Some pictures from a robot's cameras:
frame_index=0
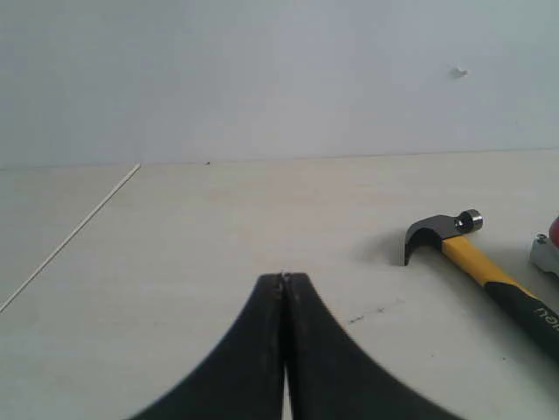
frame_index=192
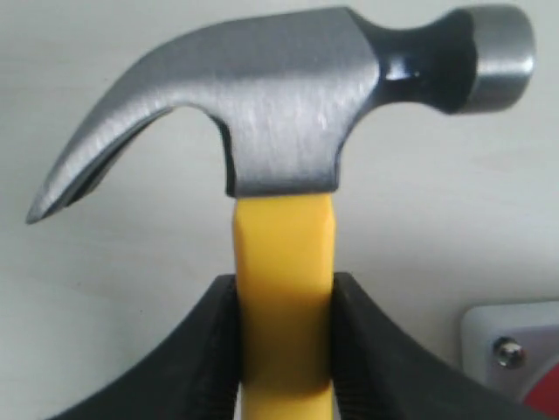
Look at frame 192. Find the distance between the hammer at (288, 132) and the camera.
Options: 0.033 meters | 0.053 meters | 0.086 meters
0.086 meters
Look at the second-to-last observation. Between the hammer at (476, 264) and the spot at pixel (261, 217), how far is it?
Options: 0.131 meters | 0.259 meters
0.259 meters
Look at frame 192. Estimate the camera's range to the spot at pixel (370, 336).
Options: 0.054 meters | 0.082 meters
0.082 meters
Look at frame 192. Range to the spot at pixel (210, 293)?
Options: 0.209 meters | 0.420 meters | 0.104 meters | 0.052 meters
0.104 meters
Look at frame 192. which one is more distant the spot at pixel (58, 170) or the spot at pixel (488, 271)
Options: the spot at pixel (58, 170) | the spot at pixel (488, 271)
the spot at pixel (488, 271)
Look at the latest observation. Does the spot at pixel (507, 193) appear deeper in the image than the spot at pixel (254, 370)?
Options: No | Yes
Yes
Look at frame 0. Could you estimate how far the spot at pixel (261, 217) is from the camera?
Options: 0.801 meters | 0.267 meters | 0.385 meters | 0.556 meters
0.556 meters
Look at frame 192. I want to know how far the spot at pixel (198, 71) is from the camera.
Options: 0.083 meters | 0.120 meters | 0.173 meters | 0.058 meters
0.083 meters
